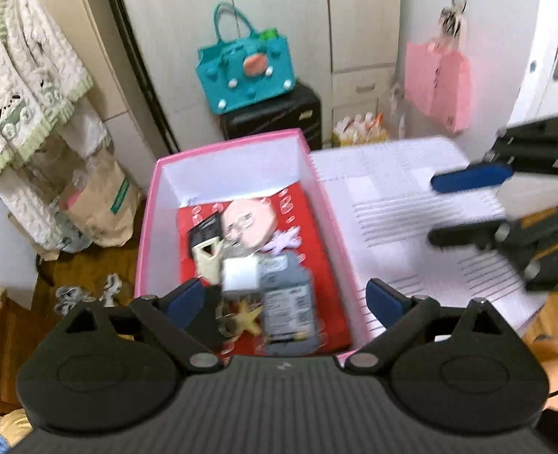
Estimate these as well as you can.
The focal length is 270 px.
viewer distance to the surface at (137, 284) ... 24.2 centimeters
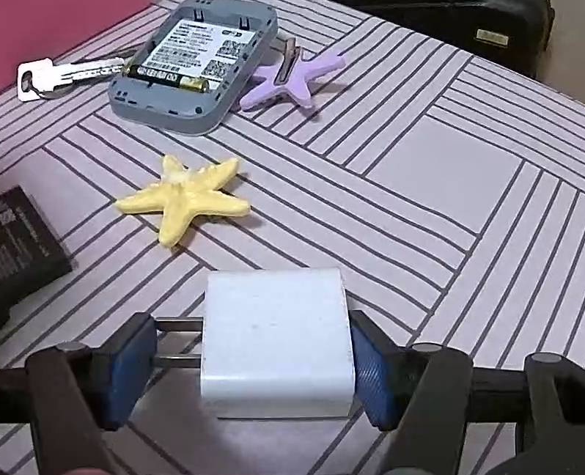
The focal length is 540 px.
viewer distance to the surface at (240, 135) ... 24.4 centimeters
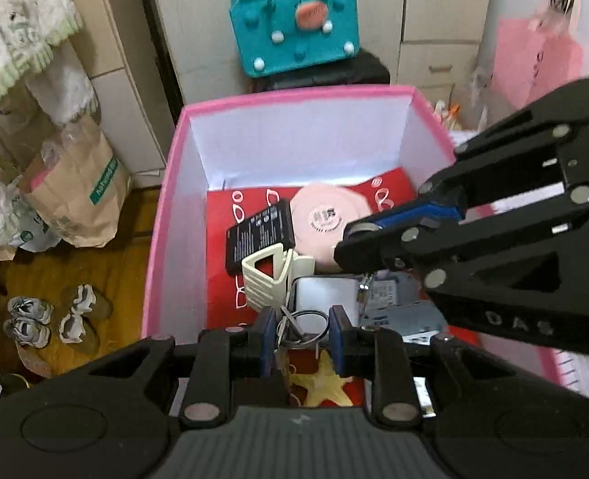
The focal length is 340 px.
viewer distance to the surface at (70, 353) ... 91.0 centimeters
